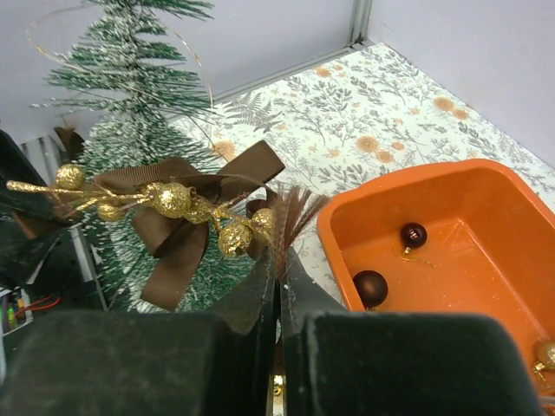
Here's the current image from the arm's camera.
- So how far away from us is the surface at <419, 19> in this picture?
A. 68.7cm
B. 126.2cm
C. 231.9cm
- A.
- So how far away from us is the surface at <531, 152> in this picture?
A. 60.8cm
B. 114.5cm
C. 406.3cm
D. 215.7cm
- A.
- So how far away from us is the ribbon garland at <178, 204> in this picture?
A. 14.8cm
B. 9.4cm
- A.
